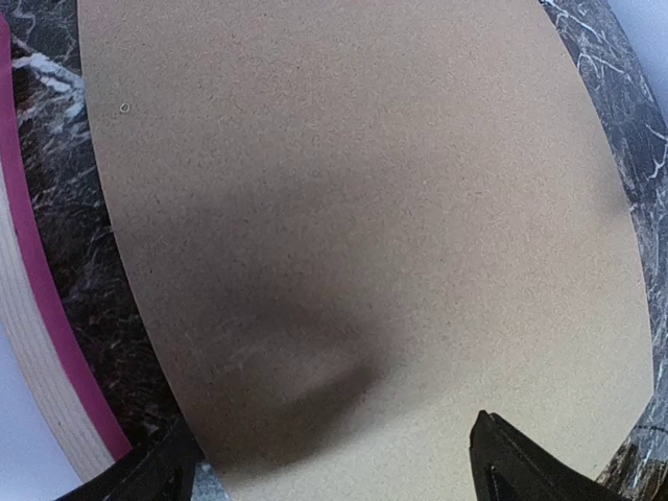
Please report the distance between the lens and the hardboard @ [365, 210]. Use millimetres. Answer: 129 mm
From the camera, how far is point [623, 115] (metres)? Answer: 0.236 m
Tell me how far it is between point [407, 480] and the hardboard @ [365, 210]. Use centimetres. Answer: 11.0 cm
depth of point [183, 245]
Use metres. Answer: 0.108 m
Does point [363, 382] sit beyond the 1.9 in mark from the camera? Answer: yep
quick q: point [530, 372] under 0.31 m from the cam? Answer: yep
